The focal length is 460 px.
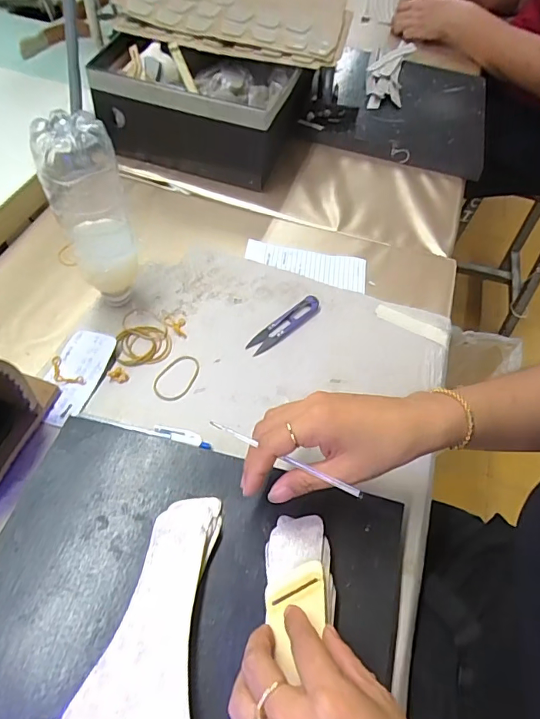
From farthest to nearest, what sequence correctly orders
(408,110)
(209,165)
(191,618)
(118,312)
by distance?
(408,110) > (209,165) > (118,312) > (191,618)

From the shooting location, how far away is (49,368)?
1.527 feet

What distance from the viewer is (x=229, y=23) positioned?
648 mm

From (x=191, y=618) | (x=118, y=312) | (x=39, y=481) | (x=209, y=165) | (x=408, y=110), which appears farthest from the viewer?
(x=408, y=110)

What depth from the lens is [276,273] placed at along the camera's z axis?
55.9cm

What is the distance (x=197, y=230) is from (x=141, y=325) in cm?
16.8

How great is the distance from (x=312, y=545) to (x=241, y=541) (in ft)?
0.190

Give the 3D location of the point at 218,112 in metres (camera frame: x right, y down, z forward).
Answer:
(-0.064, -0.307, 0.571)

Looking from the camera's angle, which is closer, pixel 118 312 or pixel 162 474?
pixel 162 474

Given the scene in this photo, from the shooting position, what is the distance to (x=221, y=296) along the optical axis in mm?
534

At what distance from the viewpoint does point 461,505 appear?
0.604m

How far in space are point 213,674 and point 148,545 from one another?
10.0cm

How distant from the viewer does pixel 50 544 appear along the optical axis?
13.92 inches

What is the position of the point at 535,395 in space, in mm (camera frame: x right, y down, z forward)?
(200, 27, 346)

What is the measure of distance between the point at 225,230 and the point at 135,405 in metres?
0.273

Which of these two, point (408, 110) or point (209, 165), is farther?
point (408, 110)

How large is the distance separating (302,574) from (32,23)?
100.9 cm

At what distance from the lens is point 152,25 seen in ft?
2.081

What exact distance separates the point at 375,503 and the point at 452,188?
0.522 m

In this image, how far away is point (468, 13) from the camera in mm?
914

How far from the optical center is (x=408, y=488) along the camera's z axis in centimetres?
41.7

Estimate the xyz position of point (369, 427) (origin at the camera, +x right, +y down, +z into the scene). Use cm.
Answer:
(6.8, 4.6, 31.2)

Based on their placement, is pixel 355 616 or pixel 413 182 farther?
pixel 413 182
